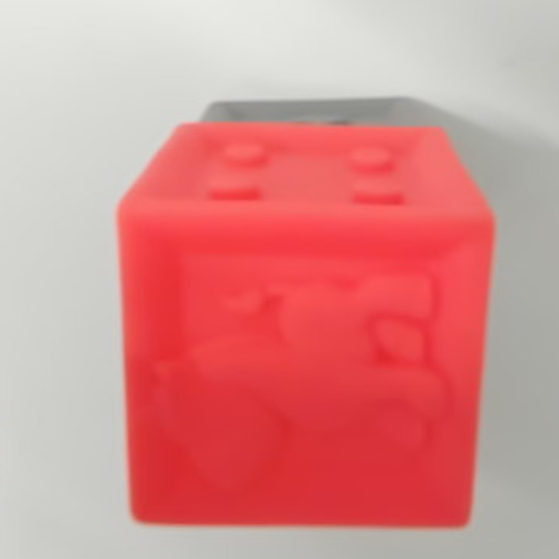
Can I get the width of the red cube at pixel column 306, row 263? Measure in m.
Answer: 0.053m
